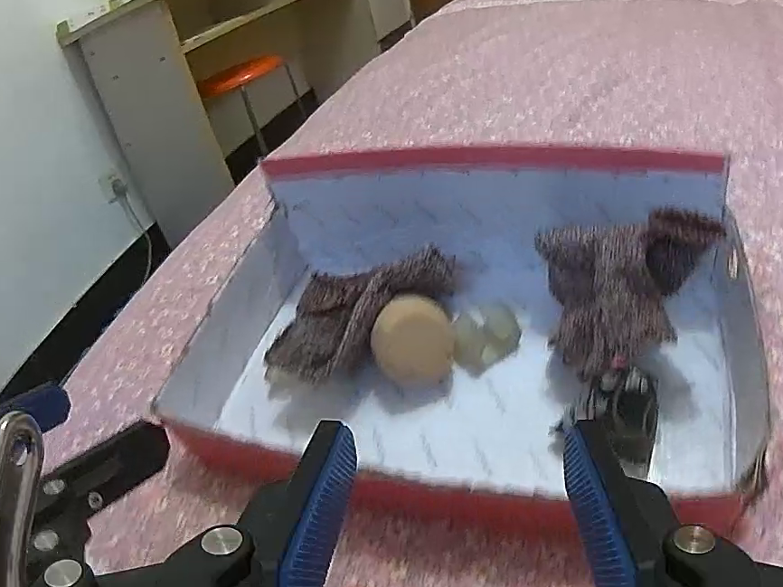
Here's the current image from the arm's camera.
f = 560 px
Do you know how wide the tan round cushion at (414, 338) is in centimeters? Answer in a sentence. The span of the tan round cushion at (414, 338) from edge to edge is 4.1 centimetres.
